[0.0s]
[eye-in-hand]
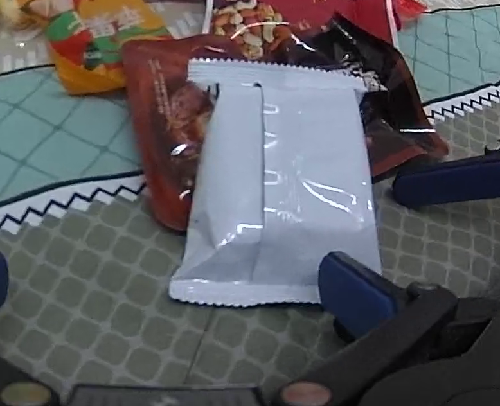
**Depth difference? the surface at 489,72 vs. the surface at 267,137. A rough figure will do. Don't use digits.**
twelve centimetres

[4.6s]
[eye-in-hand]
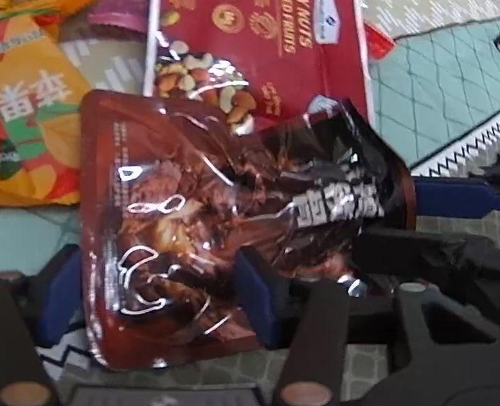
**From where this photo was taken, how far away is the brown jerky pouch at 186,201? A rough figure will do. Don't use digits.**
seventeen centimetres

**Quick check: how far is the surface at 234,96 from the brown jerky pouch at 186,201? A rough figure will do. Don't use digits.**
six centimetres

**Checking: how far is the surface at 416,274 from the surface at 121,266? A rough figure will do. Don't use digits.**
eleven centimetres

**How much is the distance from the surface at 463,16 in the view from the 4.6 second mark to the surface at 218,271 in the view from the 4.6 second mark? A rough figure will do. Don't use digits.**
thirty-six centimetres

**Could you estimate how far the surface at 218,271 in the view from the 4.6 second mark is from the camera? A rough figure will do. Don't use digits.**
sixteen centimetres

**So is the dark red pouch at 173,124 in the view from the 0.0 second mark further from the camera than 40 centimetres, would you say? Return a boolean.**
false

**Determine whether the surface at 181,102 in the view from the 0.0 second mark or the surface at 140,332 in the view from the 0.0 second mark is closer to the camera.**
the surface at 140,332 in the view from the 0.0 second mark

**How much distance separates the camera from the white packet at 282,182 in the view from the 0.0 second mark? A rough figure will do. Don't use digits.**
seventeen centimetres

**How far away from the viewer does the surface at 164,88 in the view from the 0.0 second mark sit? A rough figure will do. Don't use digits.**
twenty centimetres

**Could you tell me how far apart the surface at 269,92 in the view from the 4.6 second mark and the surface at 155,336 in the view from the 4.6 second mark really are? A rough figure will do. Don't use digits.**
twelve centimetres

